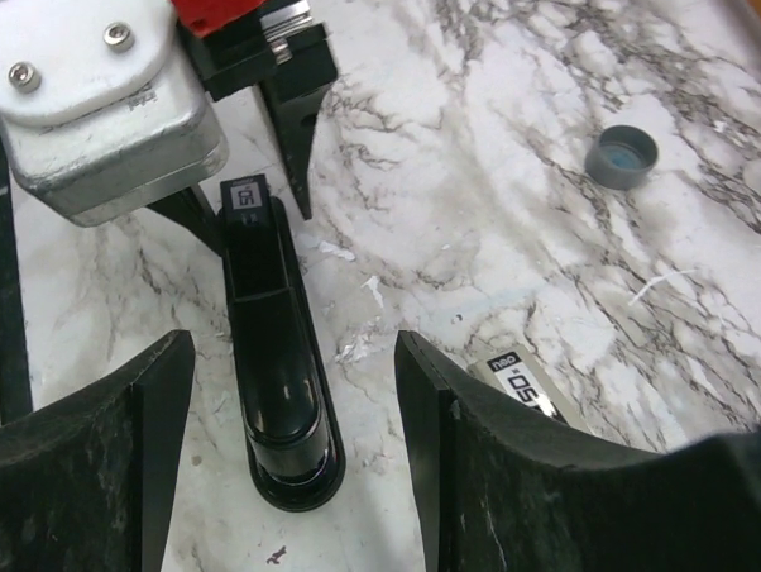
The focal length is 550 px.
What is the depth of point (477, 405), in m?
0.090
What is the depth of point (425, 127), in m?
0.323
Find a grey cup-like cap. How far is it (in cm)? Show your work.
Pixel: (622, 156)
Opposite edges: (604, 185), (640, 129)
Size in the image = sqrt((640 - 604)^2 + (185 - 129)^2) = 67 px
Real size: about 3.7 cm
Distance = focal length * real size / size in the image = 550 * 3.7 / 67 = 30.4 cm
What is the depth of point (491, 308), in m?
0.268
